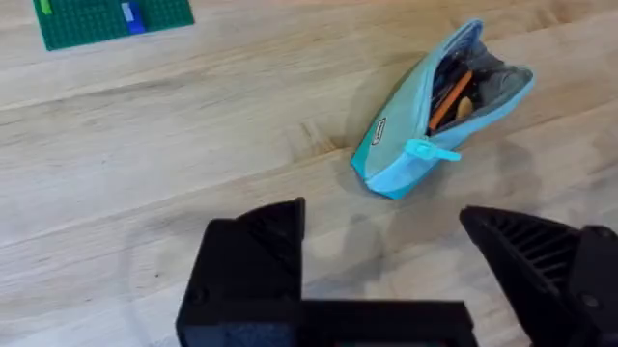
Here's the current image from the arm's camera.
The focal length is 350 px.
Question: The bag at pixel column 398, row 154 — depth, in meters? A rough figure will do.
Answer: It's 0.36 meters away.

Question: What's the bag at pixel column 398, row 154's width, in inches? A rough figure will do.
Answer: Roughly 4 inches.

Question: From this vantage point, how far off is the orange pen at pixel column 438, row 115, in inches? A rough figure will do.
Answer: Around 17 inches.

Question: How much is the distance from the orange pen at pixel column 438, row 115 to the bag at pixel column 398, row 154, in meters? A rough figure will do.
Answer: That's roughly 0.10 meters.

